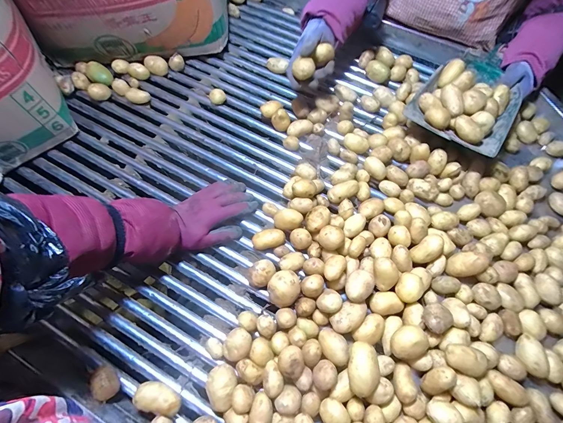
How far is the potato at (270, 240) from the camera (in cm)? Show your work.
Edge pixels: (252, 243), (285, 234)
Physical size: about 6.0 cm
Size in the image = sqrt((285 - 252)^2 + (243 - 234)^2) = 34 px
Focal length: about 280 px
Distance from the camera = focal length * physical size / size in the image = 280 * 6.0 / 34 = 49.4 cm
